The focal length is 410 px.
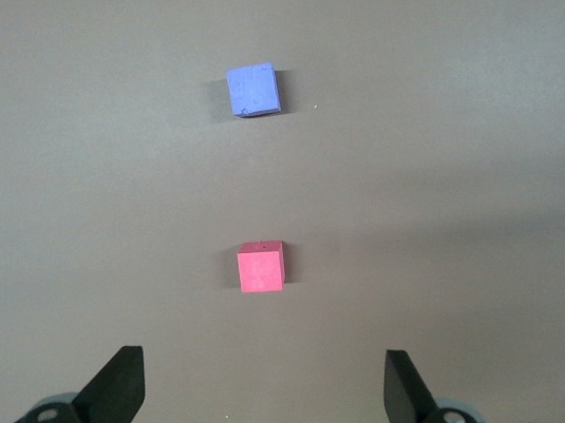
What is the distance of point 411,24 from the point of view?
56.9 cm

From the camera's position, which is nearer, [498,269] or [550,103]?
[550,103]

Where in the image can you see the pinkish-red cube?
(260, 270)

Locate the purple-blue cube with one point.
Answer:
[253,90]

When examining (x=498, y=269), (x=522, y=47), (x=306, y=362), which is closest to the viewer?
(x=522, y=47)

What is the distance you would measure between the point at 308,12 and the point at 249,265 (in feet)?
1.20

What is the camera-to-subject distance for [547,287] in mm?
622

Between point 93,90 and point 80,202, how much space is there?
0.561 ft

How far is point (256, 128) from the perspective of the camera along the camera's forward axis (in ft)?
1.99

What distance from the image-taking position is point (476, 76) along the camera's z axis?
57.5 cm

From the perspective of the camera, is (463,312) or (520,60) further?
(463,312)

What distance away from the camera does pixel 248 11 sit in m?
0.58

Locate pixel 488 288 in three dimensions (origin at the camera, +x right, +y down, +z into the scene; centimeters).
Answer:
(32.1, 12.0, 62.7)

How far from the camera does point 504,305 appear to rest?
63.1 cm

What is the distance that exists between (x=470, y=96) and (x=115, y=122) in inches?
20.48

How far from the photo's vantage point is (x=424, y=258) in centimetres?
62.5

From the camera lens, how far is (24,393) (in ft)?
2.31

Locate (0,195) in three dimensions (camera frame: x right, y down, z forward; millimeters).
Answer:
(-442, -25, 645)

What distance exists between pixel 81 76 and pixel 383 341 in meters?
0.61
